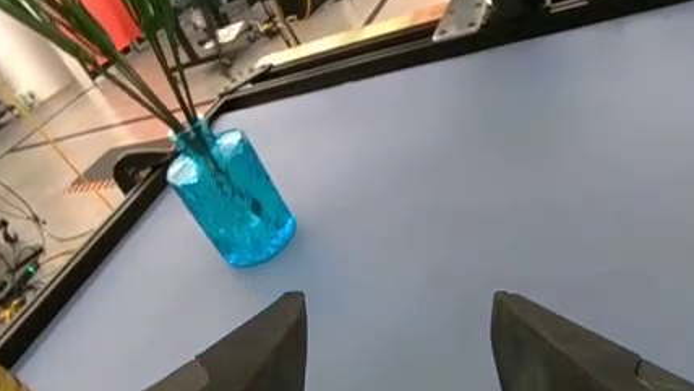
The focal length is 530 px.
Please report the distance between the lens and the blue vase at column 232, row 201. [cm] Reply in plain English.
Roughly 36.7 centimeters.

I need to know: is point column 253, row 382 nearer the camera than point column 537, row 192 is?
yes

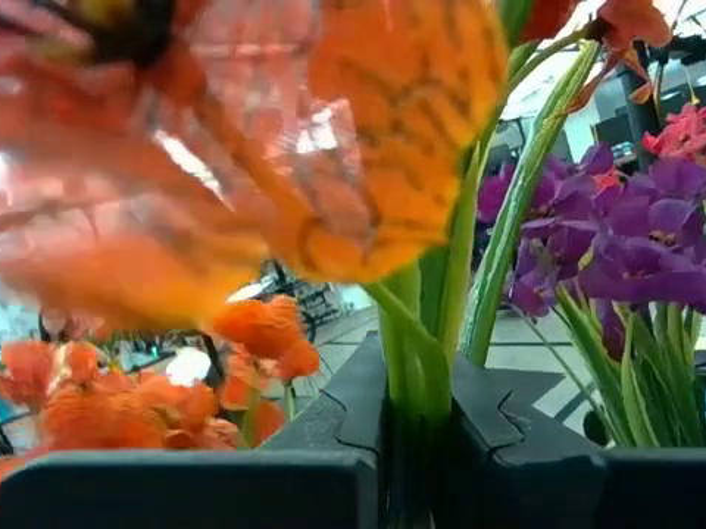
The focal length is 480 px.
Please report the distance between the lens and point column 433, row 435. [cm] Reply in plain English.
Roughly 7.5 centimeters.

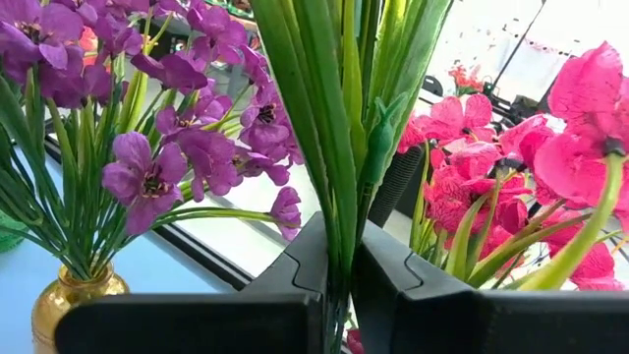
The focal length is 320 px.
Please report the distance between the lens and point column 179, row 88. [cm] Reply in plain English.
Roughly 16.8 centimeters.

